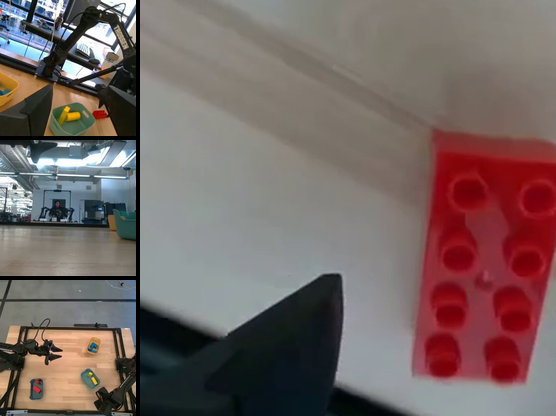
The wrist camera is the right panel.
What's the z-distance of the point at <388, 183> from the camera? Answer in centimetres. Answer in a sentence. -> The point at <388, 183> lies at roughly 13.3 centimetres from the camera.
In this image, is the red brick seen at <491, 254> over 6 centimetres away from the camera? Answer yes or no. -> Yes
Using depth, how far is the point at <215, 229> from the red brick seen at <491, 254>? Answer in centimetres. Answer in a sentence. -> The real-world distance between the point at <215, 229> and the red brick seen at <491, 254> is approximately 7.9 centimetres.
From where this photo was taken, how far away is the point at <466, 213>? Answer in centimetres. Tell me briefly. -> The point at <466, 213> sits 11.1 centimetres from the camera.
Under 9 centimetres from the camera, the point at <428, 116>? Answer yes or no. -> No
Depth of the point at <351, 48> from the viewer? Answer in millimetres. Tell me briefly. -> The depth of the point at <351, 48> is 120 millimetres.
